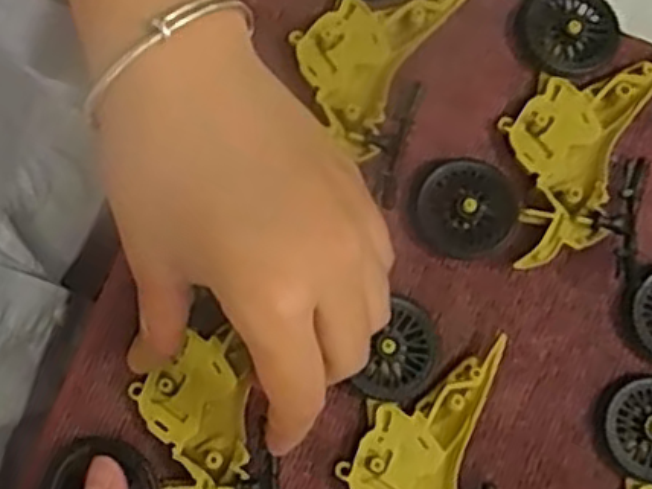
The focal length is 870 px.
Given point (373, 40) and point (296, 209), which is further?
point (373, 40)

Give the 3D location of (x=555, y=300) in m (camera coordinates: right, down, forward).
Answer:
(0.084, 0.021, 0.337)

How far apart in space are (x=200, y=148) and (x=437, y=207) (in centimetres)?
12.3

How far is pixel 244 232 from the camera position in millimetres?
231

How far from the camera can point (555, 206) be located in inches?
13.17

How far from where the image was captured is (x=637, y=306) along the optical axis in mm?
337

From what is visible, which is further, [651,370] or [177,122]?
[651,370]

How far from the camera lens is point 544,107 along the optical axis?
0.342m

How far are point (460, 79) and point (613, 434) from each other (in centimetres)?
14.3

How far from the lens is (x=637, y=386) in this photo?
33.4 cm

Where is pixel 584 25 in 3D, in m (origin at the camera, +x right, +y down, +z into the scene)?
(0.099, -0.086, 0.351)

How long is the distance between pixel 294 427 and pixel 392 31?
0.162 m

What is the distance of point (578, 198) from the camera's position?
335 millimetres

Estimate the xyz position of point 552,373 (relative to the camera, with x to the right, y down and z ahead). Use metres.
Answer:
(0.082, 0.047, 0.332)

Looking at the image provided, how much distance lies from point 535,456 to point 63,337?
21.0 cm

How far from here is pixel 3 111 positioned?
0.981 feet

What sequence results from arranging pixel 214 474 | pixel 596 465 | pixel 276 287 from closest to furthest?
pixel 276 287 < pixel 214 474 < pixel 596 465

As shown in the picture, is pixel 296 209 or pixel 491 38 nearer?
pixel 296 209

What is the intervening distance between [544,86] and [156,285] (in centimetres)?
17.3

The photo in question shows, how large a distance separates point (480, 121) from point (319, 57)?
6.8 centimetres

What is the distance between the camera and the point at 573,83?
345 mm

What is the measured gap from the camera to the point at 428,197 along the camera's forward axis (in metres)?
0.329

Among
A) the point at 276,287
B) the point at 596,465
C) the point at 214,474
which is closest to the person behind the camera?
the point at 276,287
